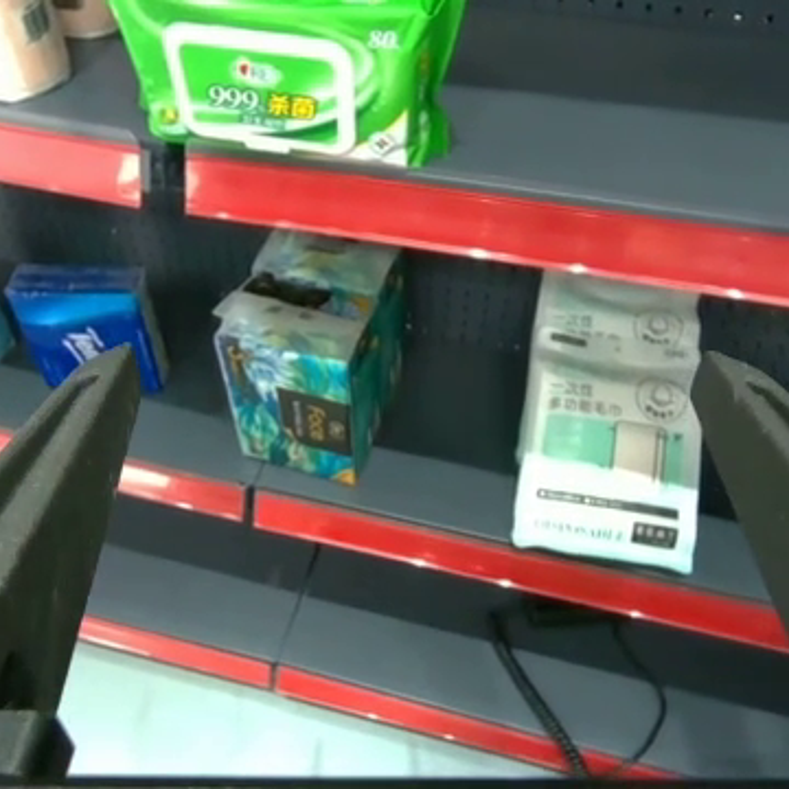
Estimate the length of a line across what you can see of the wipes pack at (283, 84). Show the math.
Actual span: about 19.0 cm
Edges: (139, 84), (443, 84)
Span in the image = 443 - 139 = 304 px
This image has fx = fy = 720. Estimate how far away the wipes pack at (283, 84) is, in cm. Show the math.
Distance from the camera = focal length * actual span / span in the image = 720 * 19.0 / 304 = 45.0 cm
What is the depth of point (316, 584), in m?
1.10
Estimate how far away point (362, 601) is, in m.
1.08
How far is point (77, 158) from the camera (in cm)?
49.5
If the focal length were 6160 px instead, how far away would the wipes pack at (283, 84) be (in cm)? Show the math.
Distance from the camera = focal length * actual span / span in the image = 6160 * 19.0 / 304 = 385.0 cm
